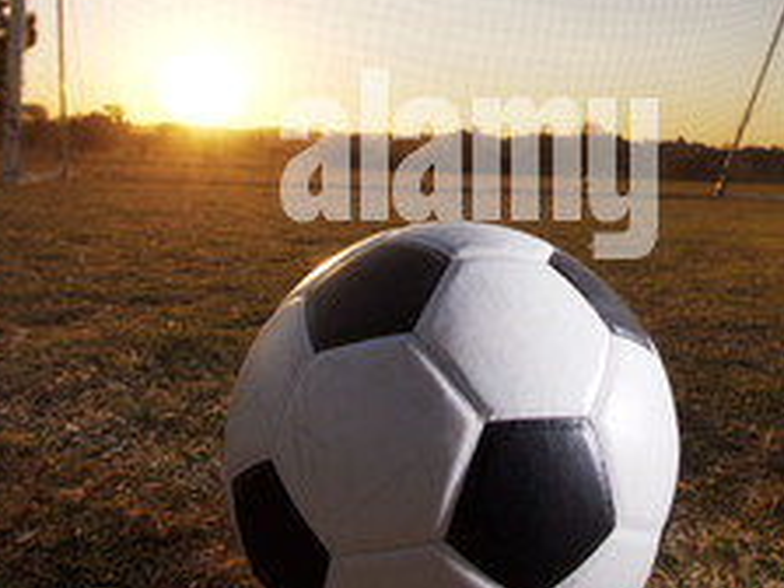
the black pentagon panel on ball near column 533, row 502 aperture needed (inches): 2.7
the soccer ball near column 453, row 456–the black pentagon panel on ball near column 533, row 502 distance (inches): 1.6
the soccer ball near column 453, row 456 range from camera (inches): 17.1
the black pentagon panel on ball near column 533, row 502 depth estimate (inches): 17.3
